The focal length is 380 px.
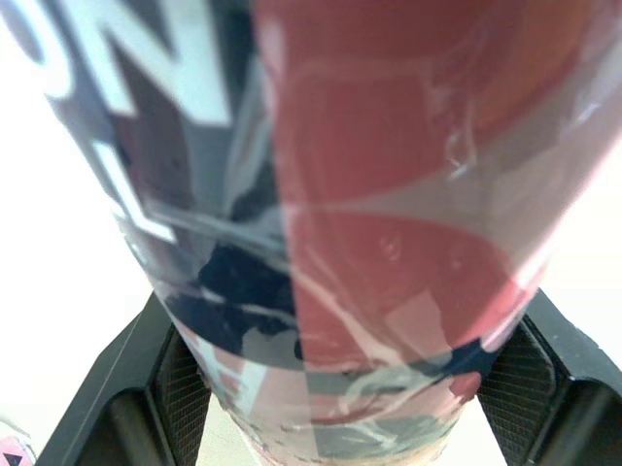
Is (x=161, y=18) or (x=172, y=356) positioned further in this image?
(x=172, y=356)

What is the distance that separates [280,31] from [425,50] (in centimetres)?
1.3

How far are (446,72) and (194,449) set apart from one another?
7.8cm

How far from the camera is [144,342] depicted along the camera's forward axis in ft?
0.213

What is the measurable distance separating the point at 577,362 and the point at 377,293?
0.035m

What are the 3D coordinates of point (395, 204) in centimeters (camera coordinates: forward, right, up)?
(4.3, 0.9, 0.3)

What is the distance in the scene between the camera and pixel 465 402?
7.3 cm

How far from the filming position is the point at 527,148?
42 mm

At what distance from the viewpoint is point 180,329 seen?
0.201ft

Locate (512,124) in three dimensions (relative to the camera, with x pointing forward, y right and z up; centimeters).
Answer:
(4.0, 2.1, 1.1)

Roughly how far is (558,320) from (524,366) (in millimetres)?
10

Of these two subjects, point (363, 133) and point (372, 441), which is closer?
point (363, 133)

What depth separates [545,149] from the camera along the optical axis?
43mm

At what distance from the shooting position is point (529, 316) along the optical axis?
66mm

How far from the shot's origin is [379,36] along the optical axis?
0.033 m

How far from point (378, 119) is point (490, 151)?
0.014m

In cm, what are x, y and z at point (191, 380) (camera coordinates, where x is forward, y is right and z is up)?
(7.0, -2.2, -2.8)

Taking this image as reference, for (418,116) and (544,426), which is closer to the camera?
(418,116)

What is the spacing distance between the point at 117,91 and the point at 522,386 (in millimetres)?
75

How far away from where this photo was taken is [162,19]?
0.034 meters

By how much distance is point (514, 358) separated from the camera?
2.63 inches
